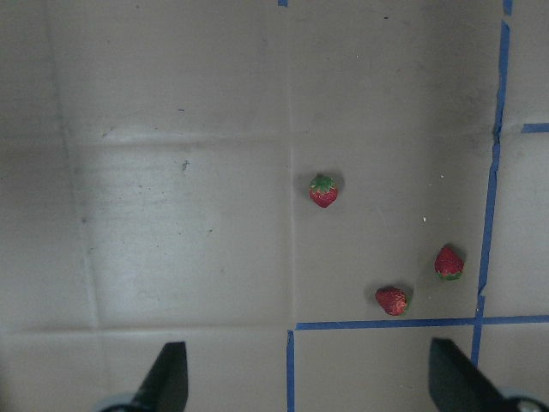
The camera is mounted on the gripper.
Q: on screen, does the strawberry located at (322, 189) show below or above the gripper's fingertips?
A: Above.
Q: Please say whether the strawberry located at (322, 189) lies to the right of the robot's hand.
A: Yep.
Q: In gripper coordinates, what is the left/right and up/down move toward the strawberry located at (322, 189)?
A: Right by 3.8 centimetres, up by 5.1 centimetres.
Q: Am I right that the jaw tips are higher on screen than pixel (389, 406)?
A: Yep.
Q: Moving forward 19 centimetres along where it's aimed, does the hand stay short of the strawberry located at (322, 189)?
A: Yep.
